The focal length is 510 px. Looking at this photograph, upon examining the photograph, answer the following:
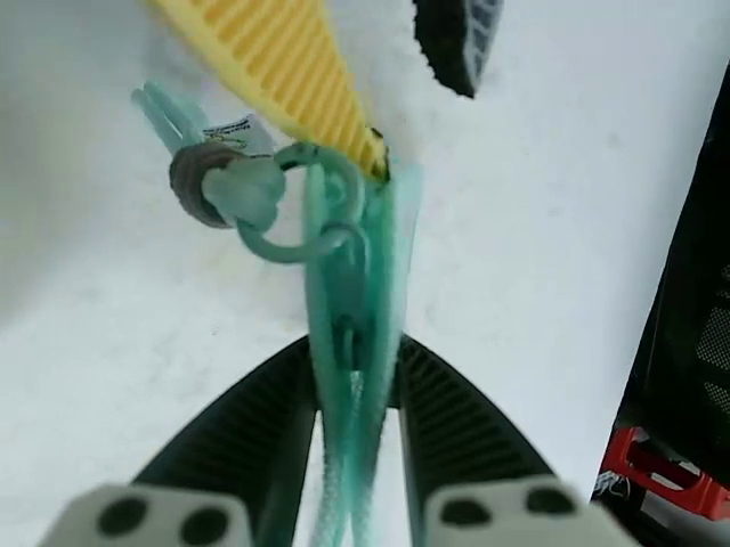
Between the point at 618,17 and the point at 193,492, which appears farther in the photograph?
the point at 618,17

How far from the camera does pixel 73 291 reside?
19.7 cm

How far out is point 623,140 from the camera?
39.6 cm

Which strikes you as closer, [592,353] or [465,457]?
[465,457]

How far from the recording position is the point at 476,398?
11.0cm

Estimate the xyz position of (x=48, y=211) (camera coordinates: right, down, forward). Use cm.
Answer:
(-11.7, -2.2, 18.4)

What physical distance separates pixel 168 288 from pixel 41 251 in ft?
0.155

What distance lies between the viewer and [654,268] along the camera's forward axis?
46.5cm

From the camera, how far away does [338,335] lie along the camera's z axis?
5.01 inches

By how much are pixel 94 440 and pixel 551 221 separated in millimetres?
309

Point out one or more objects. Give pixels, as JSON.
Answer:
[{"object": "bead", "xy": [234, 188]}]

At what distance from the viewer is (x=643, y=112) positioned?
0.401 m

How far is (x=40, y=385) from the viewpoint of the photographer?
0.653ft

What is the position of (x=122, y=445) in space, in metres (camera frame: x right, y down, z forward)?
(-0.109, 0.073, 0.221)

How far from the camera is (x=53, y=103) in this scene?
17.6 centimetres

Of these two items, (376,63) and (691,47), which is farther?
(691,47)

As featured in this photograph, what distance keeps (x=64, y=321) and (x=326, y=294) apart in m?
0.129

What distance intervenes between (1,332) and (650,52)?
0.439 metres
